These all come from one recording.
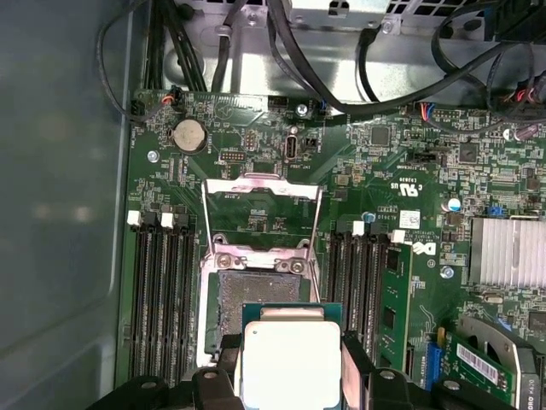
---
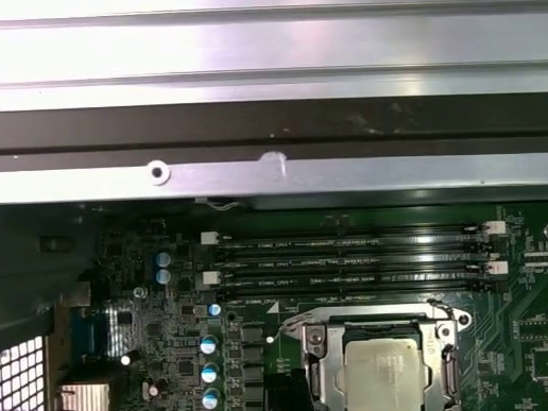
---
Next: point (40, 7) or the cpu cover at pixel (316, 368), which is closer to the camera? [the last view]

cpu cover at pixel (316, 368)

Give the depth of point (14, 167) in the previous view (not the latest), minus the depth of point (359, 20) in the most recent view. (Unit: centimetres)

-14.0

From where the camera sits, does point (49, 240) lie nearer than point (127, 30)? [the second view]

yep

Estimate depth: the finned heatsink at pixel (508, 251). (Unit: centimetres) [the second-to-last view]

20.6

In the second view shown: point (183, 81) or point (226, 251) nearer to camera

point (226, 251)

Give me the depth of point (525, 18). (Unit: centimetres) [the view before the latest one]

15.5

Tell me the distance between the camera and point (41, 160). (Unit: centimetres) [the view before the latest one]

14.1

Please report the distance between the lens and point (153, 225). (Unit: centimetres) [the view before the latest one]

20.5

